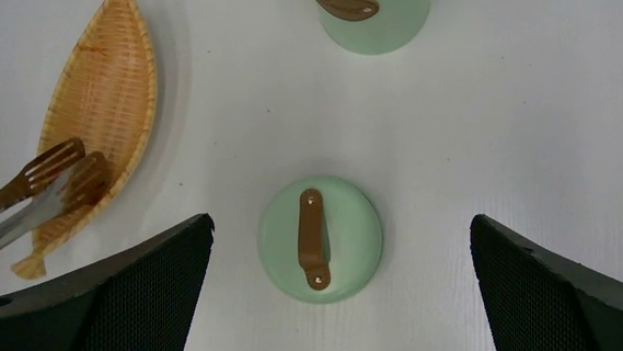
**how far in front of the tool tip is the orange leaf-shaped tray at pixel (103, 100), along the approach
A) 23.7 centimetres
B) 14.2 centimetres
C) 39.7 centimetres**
A) 23.7 centimetres

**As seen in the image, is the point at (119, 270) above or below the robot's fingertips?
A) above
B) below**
B) below

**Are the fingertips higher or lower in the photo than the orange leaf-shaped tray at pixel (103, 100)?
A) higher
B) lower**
B) lower

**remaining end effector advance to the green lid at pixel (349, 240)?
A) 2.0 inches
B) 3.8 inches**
B) 3.8 inches

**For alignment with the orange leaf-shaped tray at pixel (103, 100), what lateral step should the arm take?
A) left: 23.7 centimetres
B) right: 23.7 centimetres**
A) left: 23.7 centimetres

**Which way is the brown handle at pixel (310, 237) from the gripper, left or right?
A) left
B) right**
A) left

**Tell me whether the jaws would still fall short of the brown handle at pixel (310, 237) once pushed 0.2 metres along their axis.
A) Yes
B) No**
B) No

